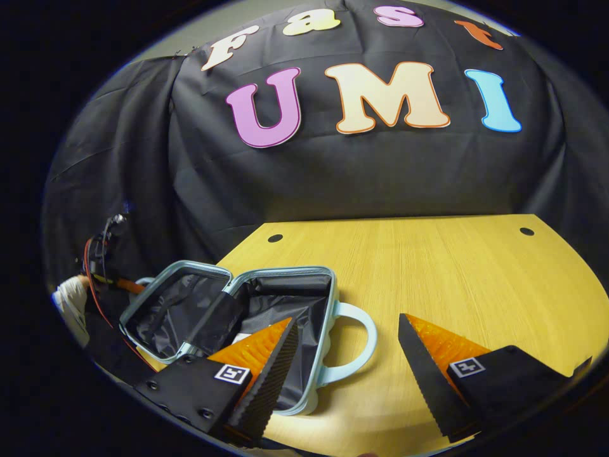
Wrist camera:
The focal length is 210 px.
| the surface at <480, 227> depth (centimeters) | 48.2 |
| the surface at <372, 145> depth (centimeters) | 56.0 |
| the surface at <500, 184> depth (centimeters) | 45.0 |
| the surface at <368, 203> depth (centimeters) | 65.8 |
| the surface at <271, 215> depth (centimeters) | 79.7 |
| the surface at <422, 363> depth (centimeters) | 7.5 |
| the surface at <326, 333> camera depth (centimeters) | 27.2 |
